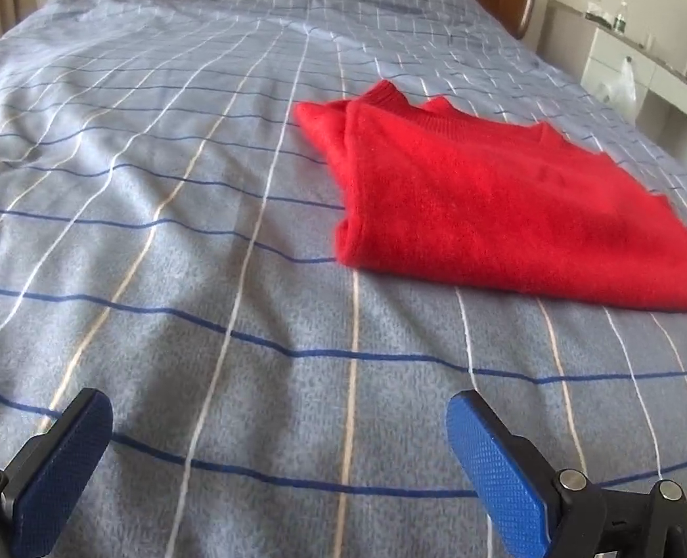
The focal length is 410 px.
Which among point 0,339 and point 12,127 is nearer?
point 0,339

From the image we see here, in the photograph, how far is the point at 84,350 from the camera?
0.12 metres

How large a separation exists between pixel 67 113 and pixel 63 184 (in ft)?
0.38

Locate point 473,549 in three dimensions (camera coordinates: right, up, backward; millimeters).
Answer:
(44, -83, -102)

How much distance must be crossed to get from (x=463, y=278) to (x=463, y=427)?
87 mm

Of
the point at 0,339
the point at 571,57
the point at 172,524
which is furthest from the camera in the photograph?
the point at 571,57

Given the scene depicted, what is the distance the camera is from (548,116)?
46.9cm

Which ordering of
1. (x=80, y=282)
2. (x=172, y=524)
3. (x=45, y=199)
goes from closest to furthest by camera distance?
(x=172, y=524)
(x=80, y=282)
(x=45, y=199)

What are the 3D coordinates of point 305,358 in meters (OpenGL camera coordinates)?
(-0.013, -0.028, -0.142)

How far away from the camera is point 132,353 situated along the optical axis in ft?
0.41

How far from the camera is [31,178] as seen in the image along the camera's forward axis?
7.55 inches

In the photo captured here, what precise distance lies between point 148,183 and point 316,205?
9.4 centimetres

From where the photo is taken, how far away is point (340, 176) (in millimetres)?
220

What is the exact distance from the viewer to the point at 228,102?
304 mm

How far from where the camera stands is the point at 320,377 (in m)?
0.14

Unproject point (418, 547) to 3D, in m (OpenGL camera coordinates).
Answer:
(0.026, -0.080, -0.101)

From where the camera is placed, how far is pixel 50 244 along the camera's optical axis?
15.6 centimetres

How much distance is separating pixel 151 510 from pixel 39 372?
6.5cm

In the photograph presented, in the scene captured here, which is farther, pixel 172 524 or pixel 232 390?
pixel 232 390

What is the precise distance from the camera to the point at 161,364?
12.5 cm

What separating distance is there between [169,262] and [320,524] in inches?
4.58

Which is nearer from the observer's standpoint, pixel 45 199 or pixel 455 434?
pixel 455 434

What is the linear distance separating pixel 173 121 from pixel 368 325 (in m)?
0.22
